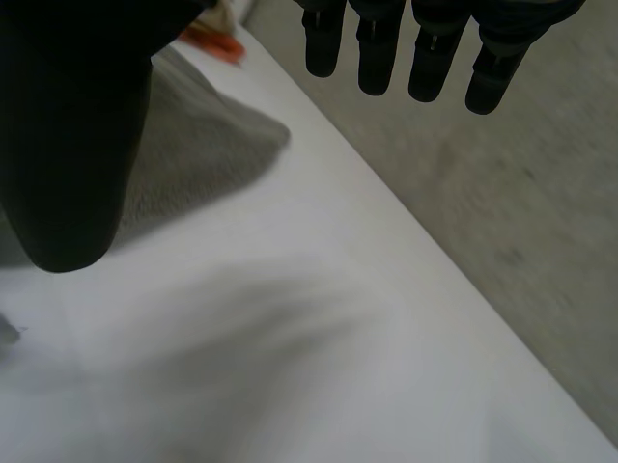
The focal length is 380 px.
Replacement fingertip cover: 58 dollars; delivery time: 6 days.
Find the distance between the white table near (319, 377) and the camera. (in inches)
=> 10.3 inches
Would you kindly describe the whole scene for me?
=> A robotic hand with dark fingers hangs over a smooth white surface, and a grey piece of fabric lies towards the upper left. A small blurry orange item is visible near the top, and a plain greyish area lies beyond the edge of the surface on the right. The picture is rather blurry, and a soft shadow falls across the white surface.
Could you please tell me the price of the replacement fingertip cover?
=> 58 dollars
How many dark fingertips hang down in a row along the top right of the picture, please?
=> There are four dark fingertips in the row.
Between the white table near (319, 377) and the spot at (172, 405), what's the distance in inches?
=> 4.1 inches
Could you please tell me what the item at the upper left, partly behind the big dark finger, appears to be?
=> A grey cloth
